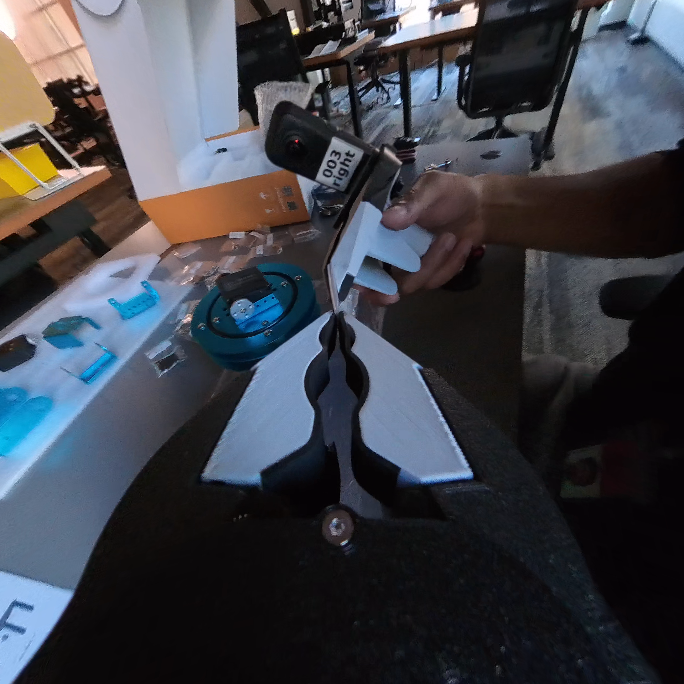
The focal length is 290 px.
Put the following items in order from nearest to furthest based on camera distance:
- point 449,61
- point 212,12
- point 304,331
point 304,331, point 212,12, point 449,61

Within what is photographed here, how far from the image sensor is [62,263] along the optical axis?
251.7 cm

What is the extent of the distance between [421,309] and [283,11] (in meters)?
2.251

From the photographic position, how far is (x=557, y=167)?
190.2 centimetres

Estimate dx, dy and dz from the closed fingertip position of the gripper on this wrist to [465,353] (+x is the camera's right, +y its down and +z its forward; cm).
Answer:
(11.9, 2.6, 12.5)

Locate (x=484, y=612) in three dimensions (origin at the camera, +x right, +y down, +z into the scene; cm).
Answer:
(2.1, 4.0, 4.2)

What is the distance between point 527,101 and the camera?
171.0 centimetres

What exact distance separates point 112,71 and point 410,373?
54.3cm

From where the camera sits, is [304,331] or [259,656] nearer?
[259,656]

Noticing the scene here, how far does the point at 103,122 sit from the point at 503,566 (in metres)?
4.197

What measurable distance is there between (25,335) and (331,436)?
47.8 cm

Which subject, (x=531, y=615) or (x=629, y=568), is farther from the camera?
(x=629, y=568)

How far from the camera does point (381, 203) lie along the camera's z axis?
18.1 cm

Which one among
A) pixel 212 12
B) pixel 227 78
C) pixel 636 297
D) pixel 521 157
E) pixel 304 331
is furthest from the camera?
pixel 227 78

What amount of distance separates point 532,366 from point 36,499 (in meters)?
0.611

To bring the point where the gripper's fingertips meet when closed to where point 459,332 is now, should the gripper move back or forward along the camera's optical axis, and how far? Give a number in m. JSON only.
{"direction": "forward", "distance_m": 0.142}

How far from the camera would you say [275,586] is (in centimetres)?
4.4

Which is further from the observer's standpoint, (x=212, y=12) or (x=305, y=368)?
(x=212, y=12)

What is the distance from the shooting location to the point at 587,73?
115.34 inches

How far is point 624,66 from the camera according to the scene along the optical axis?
2826mm

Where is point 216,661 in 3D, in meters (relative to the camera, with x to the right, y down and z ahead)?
(-0.017, 0.042, 0.038)

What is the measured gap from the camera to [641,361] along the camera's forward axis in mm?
260

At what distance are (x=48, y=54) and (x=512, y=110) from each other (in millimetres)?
7787

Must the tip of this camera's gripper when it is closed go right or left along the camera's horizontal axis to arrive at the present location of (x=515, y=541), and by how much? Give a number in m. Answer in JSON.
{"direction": "right", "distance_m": 0.032}

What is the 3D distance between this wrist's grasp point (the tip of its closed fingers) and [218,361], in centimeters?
16.0

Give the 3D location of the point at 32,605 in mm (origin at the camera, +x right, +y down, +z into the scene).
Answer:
(-231, 196, 214)

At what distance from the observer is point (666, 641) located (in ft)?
0.613
